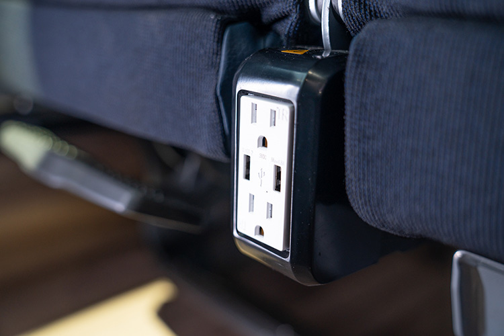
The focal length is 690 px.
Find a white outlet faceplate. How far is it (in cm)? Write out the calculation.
Location: (265, 171)
Edges: (263, 98), (265, 243)
Apparent span = sqrt((265 - 263)^2 + (243 - 98)^2) = 145 px
Actual span: about 6.7 cm
Distance = focal length * actual span / apparent span = 690 * 6.7 / 145 = 31.9 cm
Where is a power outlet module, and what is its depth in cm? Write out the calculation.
Location: (296, 168)
Edges: (274, 49), (314, 283)
Apparent span = sqrt((314 - 274)^2 + (283 - 49)^2) = 237 px
Actual span: about 10.6 cm
Distance = focal length * actual span / apparent span = 690 * 10.6 / 237 = 30.9 cm
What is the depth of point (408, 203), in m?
0.28
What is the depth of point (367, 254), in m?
0.34
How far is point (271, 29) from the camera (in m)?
0.37
